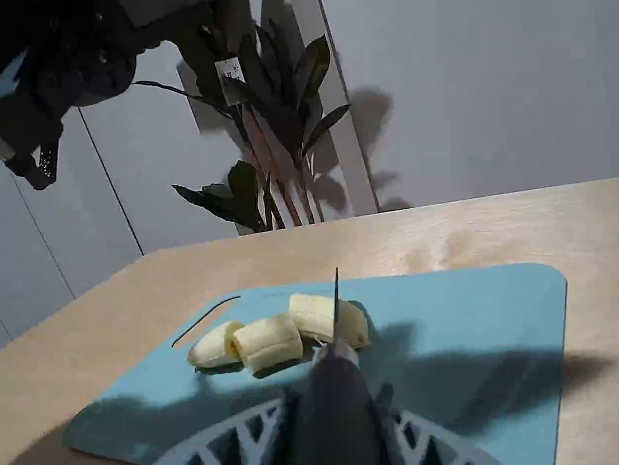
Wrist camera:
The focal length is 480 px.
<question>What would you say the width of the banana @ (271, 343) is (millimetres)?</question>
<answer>36</answer>
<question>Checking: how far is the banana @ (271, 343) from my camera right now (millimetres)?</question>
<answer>261</answer>
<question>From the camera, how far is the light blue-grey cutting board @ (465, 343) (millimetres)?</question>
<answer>252</answer>
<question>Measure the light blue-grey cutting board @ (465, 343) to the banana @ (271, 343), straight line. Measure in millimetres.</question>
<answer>103</answer>
